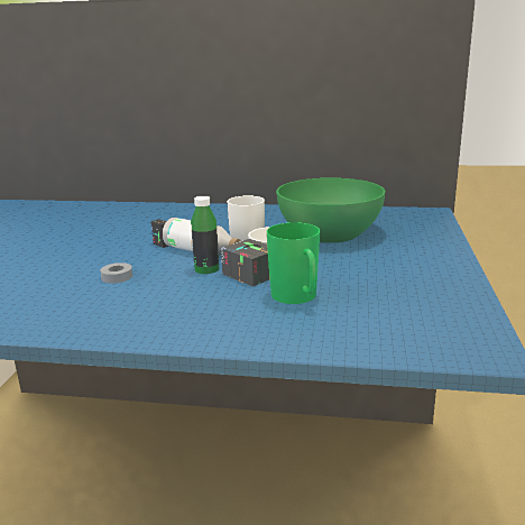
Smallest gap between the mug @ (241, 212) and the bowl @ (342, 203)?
~3 cm

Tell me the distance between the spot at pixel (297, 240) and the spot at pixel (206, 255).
~25 cm

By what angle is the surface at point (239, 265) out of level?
~90°

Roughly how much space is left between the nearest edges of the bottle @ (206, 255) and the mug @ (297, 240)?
~15 cm

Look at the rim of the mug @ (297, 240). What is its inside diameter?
~9 cm

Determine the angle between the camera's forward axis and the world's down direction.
~68°

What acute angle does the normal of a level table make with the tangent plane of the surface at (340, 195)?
~21°

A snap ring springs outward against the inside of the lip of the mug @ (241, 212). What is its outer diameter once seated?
~8 cm

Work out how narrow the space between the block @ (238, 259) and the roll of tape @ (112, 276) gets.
~18 cm

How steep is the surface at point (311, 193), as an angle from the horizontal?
~73°

